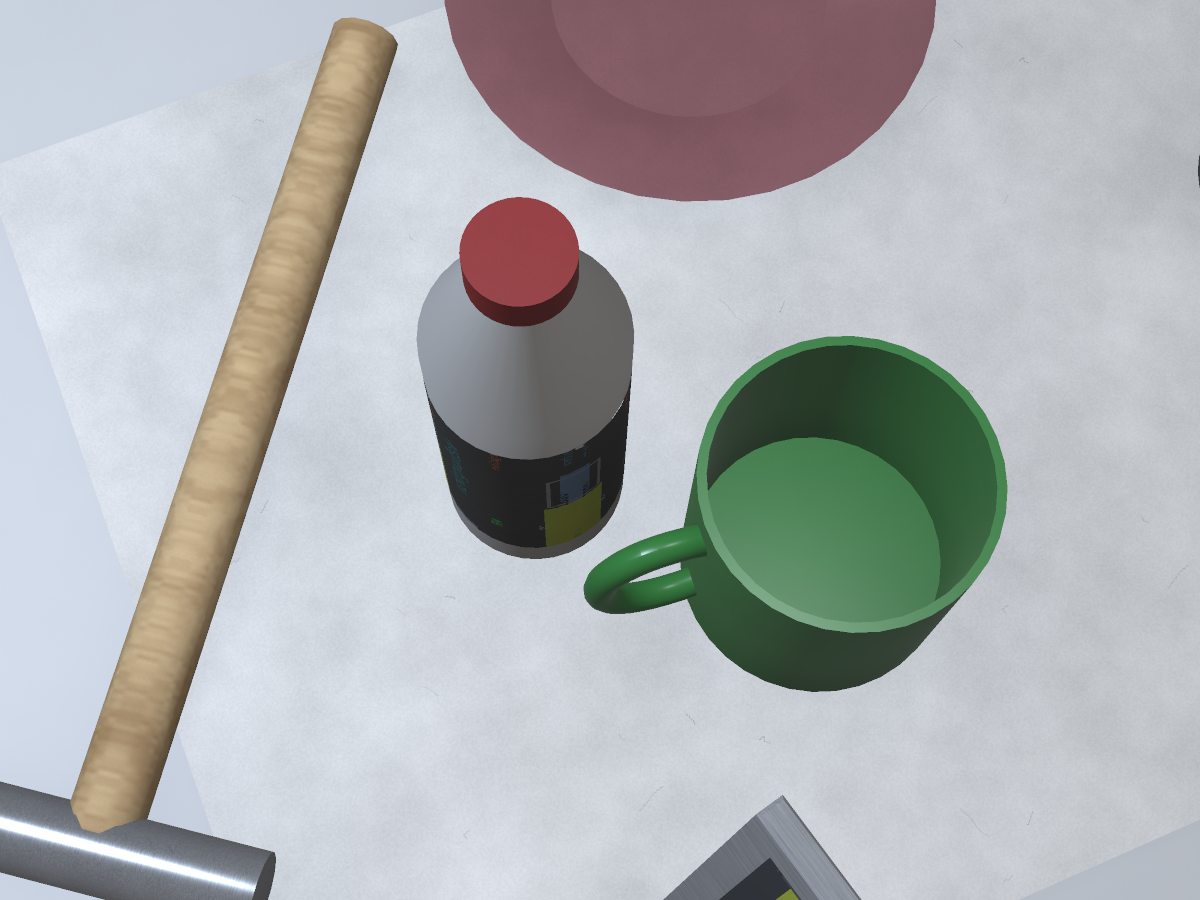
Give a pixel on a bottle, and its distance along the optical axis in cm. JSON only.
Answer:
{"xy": [528, 381], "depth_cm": 47.4}

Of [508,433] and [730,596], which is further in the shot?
[730,596]

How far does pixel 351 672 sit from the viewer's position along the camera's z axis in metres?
0.60

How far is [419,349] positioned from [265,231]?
0.509 feet

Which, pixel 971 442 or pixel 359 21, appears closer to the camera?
pixel 971 442

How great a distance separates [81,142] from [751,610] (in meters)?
0.31

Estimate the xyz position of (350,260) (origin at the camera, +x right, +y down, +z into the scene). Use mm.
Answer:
(-90, -69, 646)

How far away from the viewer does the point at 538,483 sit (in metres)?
0.53

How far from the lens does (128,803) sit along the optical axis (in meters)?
0.56

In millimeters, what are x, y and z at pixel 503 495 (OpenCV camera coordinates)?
(-29, 14, 544)

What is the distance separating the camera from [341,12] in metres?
0.68

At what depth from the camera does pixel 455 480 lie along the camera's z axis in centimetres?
56.6

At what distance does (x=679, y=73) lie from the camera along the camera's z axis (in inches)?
26.27

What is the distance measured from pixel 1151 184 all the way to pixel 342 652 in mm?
340

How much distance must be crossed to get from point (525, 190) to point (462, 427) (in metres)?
0.18

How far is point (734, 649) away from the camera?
1.920ft

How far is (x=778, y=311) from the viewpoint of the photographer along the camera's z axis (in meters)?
0.64

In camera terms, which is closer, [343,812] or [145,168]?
[343,812]
